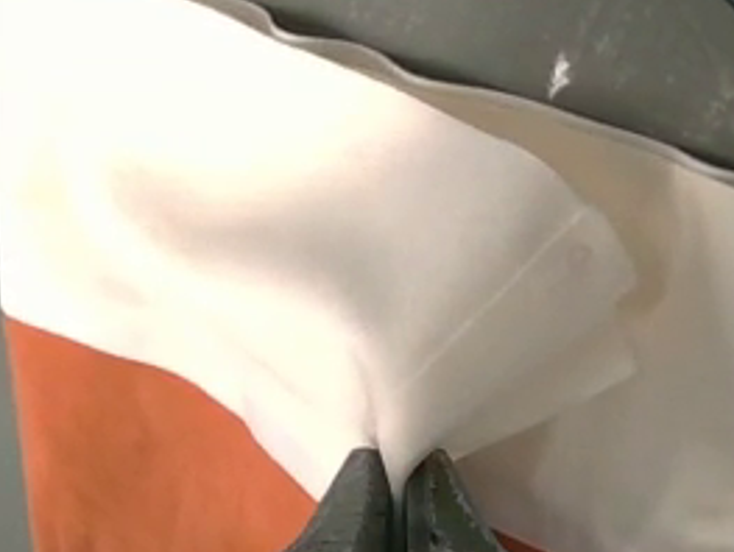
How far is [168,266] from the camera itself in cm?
19.2

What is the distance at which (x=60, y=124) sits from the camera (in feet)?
0.666

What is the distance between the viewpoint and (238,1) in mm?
181

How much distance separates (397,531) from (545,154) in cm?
6.1

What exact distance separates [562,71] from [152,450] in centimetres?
11.6

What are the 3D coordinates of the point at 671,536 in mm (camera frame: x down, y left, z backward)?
(39, -46, -160)

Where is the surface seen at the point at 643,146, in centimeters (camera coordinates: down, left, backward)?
(-1.8, -3.8, -14.8)

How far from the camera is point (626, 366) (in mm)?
154

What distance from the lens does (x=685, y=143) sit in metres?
0.146

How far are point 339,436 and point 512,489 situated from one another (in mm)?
30

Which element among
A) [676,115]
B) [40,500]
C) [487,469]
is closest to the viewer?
[676,115]

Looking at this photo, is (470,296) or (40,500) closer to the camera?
(470,296)

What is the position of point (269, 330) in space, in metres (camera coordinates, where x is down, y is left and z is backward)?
(0.009, 0.016, -0.181)

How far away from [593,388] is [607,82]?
43 mm

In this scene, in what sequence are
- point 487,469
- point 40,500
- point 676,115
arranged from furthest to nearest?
point 40,500
point 487,469
point 676,115

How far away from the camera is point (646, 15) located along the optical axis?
0.143 metres

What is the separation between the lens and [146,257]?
0.196 meters

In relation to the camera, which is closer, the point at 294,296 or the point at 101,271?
the point at 294,296

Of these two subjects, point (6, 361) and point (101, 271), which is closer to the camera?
point (101, 271)

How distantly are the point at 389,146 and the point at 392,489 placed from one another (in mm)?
57

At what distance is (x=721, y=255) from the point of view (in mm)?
143

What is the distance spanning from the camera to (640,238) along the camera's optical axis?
0.484 ft

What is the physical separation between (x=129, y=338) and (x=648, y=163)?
108 mm
